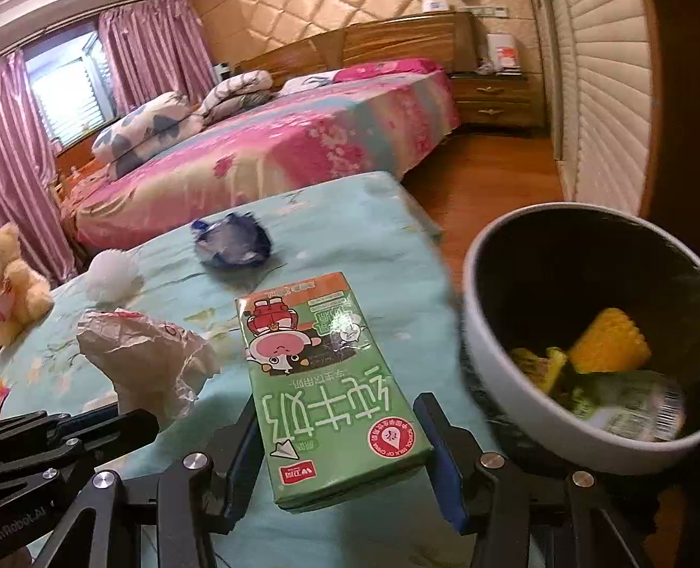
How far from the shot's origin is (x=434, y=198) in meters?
1.229

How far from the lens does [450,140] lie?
1.714m

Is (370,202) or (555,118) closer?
(370,202)

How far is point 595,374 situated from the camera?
0.147 m

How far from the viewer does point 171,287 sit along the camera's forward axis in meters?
0.292

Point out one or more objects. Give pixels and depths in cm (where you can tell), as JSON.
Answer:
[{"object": "pink bed", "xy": [290, 130], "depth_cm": 69.5}, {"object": "teddy bear", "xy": [10, 283]}, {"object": "white-rimmed bin", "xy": [503, 375], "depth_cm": 11.0}, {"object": "printed wrapper", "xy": [641, 410]}, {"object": "green milk carton", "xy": [322, 375], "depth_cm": 8.5}]

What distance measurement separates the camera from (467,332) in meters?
0.142

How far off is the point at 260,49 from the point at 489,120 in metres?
1.910

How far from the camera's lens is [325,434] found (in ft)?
0.245

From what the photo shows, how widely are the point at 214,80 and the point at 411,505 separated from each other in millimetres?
3271

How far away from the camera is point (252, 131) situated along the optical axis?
75.2 centimetres

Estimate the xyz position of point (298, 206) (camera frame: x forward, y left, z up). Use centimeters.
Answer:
(34.1, 5.3, 8.3)

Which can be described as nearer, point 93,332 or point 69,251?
point 93,332

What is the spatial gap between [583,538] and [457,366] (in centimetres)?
11.7

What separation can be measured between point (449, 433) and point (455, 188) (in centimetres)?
132.7

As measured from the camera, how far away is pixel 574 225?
0.593 feet

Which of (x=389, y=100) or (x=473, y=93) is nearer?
(x=389, y=100)

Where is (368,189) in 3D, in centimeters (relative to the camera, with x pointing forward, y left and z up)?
(33.1, -1.9, 9.7)
